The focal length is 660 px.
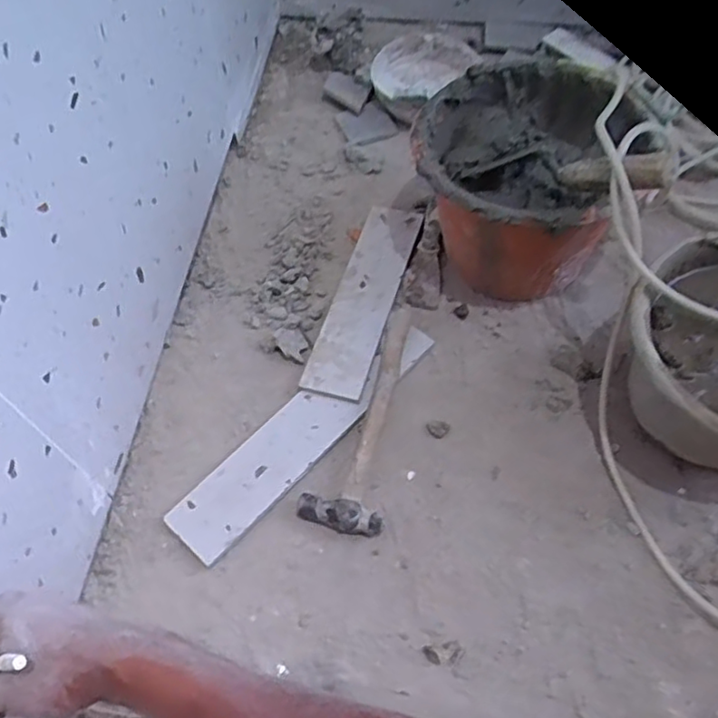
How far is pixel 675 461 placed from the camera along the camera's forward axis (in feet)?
2.43

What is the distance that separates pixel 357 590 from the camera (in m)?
0.69

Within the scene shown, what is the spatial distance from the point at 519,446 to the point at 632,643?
0.23 m

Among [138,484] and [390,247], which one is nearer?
[138,484]

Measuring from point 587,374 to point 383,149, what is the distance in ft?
1.66

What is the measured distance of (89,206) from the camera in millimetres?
633

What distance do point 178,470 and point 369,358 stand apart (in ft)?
0.87

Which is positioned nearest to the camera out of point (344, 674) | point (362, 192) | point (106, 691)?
point (106, 691)

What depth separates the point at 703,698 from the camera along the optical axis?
2.106 feet

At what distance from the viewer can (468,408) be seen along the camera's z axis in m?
0.80

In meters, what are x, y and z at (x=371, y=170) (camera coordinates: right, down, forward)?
(0.019, -0.294, 1.036)

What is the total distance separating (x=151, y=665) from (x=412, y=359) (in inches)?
20.53

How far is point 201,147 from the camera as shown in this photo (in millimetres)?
925

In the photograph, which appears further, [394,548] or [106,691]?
[394,548]

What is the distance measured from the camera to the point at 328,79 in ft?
3.74

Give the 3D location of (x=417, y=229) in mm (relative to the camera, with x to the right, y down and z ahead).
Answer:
(82, -182, 936)

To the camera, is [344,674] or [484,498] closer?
[344,674]

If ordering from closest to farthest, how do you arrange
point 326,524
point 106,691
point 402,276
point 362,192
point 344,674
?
1. point 106,691
2. point 344,674
3. point 326,524
4. point 402,276
5. point 362,192

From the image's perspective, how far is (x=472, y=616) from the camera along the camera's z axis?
0.68 meters

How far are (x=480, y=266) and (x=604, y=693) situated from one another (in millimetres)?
493

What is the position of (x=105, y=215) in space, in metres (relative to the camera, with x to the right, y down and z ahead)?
(-0.252, -0.143, 0.661)

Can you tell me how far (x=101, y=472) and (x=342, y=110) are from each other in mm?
708

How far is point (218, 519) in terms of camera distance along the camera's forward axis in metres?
0.73
